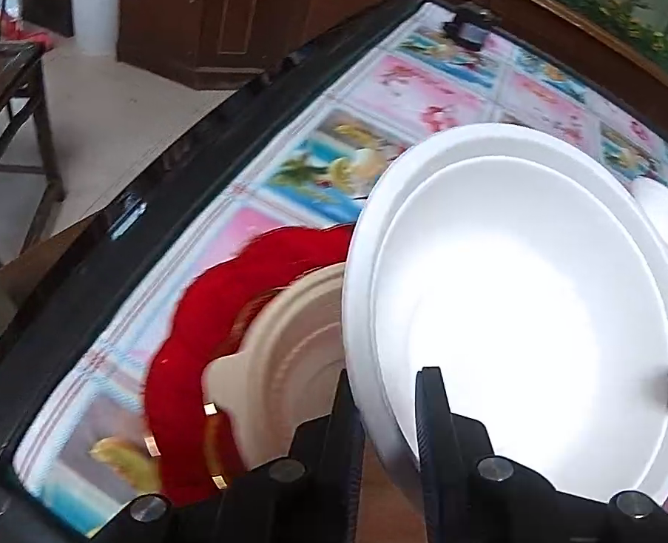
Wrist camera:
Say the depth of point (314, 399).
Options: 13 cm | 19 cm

19 cm

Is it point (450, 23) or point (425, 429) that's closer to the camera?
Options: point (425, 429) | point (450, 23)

point (425, 429)

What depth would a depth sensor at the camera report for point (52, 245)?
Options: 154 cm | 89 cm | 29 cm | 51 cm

51 cm

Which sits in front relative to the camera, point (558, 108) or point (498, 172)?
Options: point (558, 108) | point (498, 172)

point (498, 172)

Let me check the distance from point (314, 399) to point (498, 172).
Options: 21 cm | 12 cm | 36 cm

12 cm

